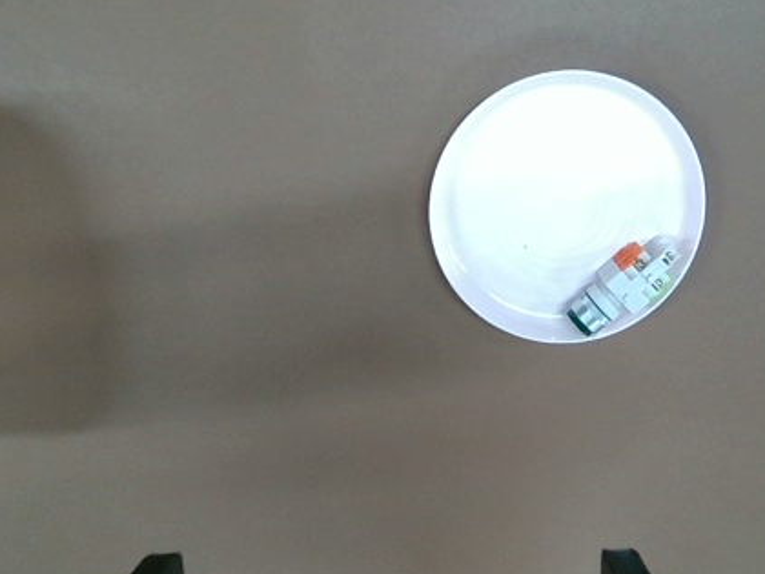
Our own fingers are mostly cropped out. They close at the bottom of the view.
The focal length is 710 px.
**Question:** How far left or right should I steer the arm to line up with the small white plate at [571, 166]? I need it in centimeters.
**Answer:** right: 10.2 centimeters

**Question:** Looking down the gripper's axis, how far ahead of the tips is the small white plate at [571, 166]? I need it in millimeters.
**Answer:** 327 millimeters

